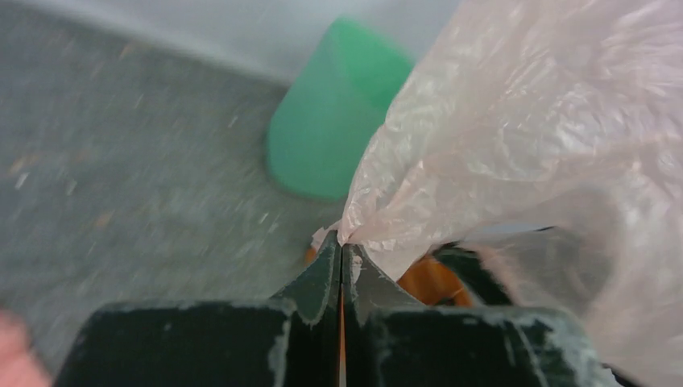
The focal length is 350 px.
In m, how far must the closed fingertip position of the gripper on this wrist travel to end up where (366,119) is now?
0.359

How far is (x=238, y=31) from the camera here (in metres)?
0.695

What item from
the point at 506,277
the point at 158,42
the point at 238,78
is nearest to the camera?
the point at 506,277

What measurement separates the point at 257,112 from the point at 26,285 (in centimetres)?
45.9

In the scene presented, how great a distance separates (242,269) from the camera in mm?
531

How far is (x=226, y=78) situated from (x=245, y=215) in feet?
1.011

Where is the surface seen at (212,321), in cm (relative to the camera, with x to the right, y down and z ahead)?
(-1.3, 1.2, 3.3)

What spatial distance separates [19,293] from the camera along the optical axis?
36.9 centimetres

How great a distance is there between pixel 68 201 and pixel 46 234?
0.158ft

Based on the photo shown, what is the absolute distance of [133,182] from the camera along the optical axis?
49.5 cm

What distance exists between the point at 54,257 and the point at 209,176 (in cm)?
23.2

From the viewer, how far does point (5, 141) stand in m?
0.426

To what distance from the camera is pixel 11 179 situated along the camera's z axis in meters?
0.412

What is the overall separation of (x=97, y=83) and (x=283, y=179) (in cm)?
32.4

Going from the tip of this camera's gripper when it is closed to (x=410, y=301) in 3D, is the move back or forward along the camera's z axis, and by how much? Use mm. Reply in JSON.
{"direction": "back", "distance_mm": 74}

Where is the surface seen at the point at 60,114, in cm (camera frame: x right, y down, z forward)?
(-40.0, -11.1, 47.9)

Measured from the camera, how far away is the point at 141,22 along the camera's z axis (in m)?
0.627

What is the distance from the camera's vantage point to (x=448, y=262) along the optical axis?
31.2cm

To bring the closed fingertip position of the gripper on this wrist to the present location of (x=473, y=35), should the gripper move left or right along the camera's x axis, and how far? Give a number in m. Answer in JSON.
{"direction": "right", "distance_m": 0.073}

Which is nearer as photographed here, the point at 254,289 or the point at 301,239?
the point at 254,289

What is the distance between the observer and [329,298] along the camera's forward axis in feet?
0.261

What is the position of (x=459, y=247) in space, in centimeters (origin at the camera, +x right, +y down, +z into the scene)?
(10.0, 4.7, 30.9)

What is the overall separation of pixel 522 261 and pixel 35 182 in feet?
1.814

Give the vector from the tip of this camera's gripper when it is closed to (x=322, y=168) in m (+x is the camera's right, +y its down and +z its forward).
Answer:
(-0.040, -0.064, 0.443)

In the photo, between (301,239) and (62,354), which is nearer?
(62,354)

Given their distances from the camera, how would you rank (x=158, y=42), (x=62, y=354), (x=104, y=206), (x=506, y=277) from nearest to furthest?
1. (x=506, y=277)
2. (x=62, y=354)
3. (x=104, y=206)
4. (x=158, y=42)

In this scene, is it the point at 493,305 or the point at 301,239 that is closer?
the point at 493,305
